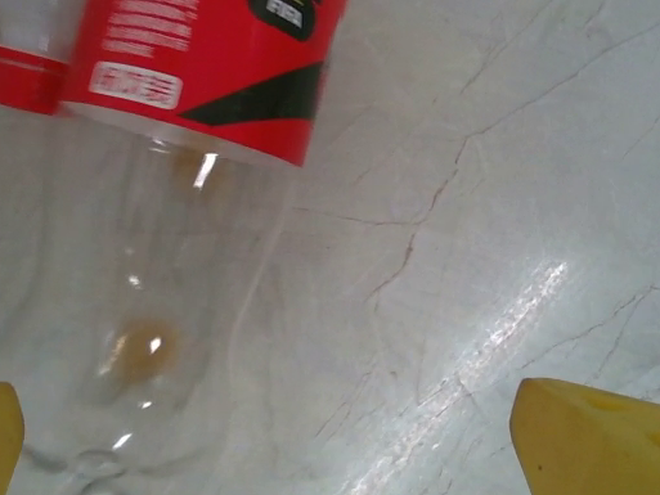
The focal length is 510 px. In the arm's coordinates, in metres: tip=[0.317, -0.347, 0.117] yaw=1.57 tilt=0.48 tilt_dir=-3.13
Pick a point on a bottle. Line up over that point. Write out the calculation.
Bottle: pixel (215, 4)
Spot straight below the gripper: (265, 322)
Error right in the image ≈ -0.010 m
Error up in the image ≈ 0.082 m
Image right, in the arm's axes = (cos(yaw), sin(yaw)) = (cos(1.57), sin(1.57)) = (0.001, 1.000)
Image up, in the arm's axes = (-sin(yaw), cos(yaw)) = (-1.000, 0.001)
Move = error right · image right + error up · image up = -0.010 · (0.001, 1.000) + 0.082 · (-1.000, 0.001) = (-0.082, -0.010) m
Target = tip + move = (0.317, -0.347) + (-0.082, -0.010) = (0.235, -0.357) m
Length of the move = √((-0.082)² + (-0.010)²) = 0.083 m
Lined up already (within 0.02 m)? 0.083 ≥ 0.02, so no
